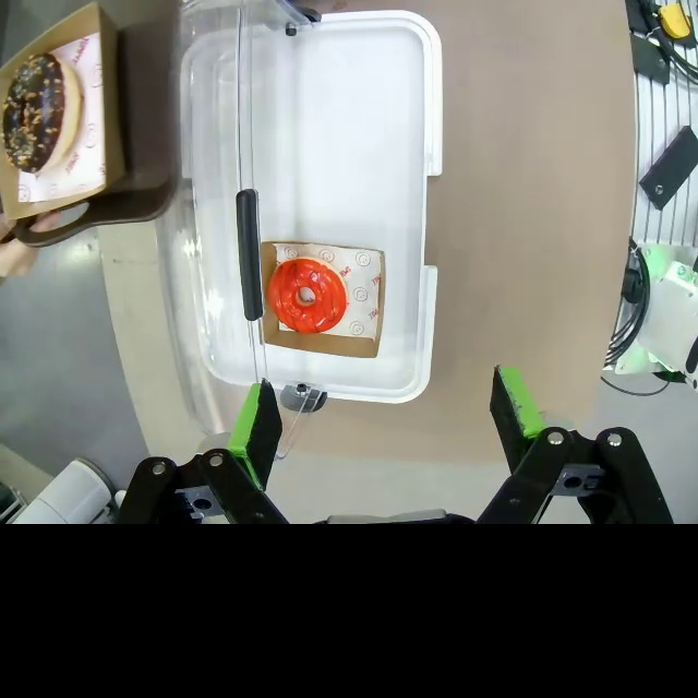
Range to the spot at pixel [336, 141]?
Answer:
0.43 meters
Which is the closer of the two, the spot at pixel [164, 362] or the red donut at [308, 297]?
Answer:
the red donut at [308, 297]
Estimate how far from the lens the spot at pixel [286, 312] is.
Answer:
0.45 meters
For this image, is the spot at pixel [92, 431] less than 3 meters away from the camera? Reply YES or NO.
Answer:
YES
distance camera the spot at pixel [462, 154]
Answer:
0.41 meters
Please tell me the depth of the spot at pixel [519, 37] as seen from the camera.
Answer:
0.36 meters
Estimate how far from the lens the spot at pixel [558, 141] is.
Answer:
0.39 meters
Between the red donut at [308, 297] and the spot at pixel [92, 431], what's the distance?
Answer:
2.43 meters
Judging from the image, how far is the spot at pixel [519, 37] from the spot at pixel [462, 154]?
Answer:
0.16 meters
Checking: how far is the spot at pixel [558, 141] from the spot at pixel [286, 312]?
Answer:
0.37 meters
